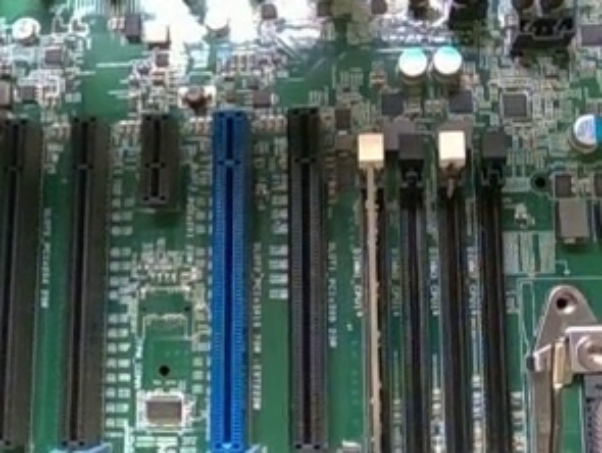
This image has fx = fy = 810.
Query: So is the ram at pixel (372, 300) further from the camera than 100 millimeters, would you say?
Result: yes
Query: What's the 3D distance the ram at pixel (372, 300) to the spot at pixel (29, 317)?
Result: 95 millimeters
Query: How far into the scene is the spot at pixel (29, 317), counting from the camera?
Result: 223 millimeters
